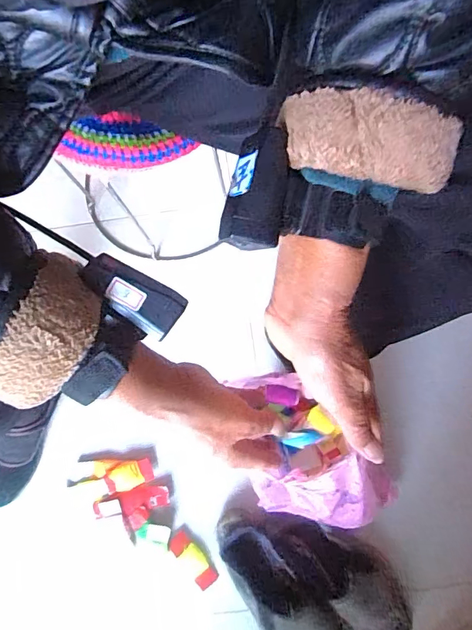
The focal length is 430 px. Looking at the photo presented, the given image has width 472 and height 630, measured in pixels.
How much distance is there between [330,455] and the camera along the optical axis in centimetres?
51.1

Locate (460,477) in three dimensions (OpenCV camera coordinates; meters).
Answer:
(0.305, 0.220, 0.582)

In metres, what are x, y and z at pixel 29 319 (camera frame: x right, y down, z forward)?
(-0.115, 0.003, 0.238)

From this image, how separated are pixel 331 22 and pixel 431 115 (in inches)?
2.88

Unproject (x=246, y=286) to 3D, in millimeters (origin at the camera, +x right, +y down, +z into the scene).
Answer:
(16, -44, 663)

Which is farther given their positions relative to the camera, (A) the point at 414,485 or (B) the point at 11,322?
(A) the point at 414,485

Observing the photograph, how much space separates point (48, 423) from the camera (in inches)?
24.73

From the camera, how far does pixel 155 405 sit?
29.0cm

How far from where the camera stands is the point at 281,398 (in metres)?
0.533

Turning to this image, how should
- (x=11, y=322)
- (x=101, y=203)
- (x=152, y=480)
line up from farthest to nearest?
(x=101, y=203), (x=152, y=480), (x=11, y=322)

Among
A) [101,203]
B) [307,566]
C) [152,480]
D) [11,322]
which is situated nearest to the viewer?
[11,322]

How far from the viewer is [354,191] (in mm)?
239

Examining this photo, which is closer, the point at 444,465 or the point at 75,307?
the point at 75,307

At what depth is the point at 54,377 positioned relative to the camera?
0.815 ft

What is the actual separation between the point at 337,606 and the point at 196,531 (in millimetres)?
204

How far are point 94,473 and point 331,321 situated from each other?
1.660 feet

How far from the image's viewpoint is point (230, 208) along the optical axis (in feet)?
0.822

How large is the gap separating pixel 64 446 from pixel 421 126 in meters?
0.624

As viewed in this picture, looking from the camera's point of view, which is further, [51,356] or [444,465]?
[444,465]

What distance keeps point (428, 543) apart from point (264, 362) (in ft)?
1.056

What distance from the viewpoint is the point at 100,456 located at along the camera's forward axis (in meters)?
0.636

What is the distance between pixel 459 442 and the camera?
0.594 meters

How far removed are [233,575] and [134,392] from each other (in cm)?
40.8
